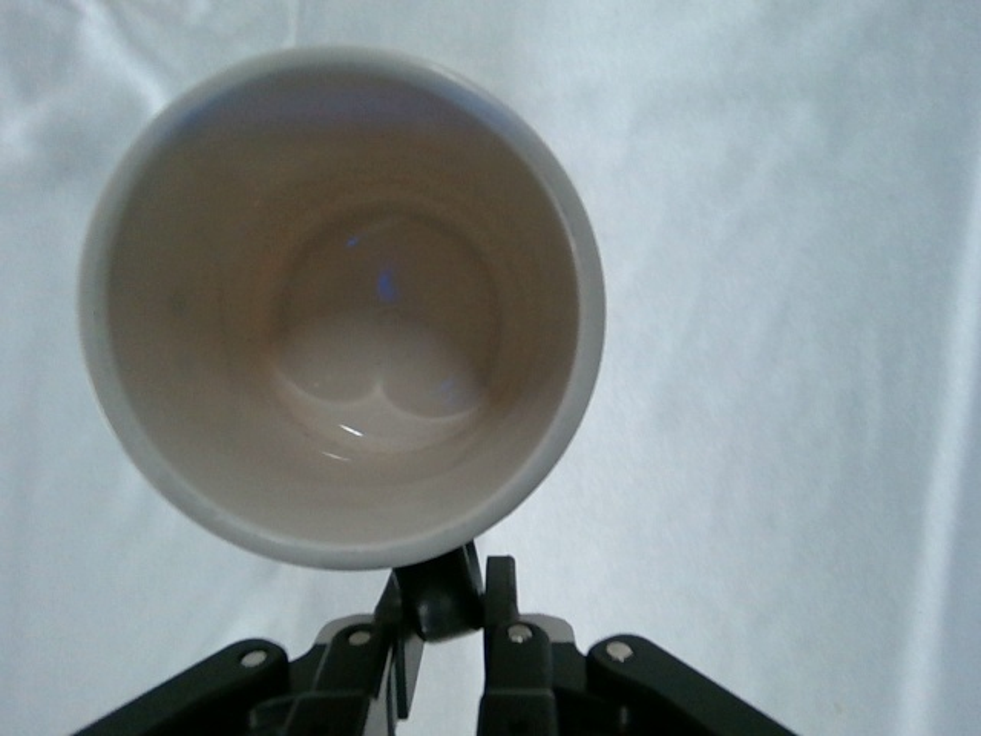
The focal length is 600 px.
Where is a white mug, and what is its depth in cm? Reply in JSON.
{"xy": [342, 282], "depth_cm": 19.6}
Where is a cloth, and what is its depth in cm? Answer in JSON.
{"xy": [757, 506], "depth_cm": 26.5}
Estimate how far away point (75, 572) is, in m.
0.26
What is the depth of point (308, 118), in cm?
13.5
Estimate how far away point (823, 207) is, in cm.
26.0
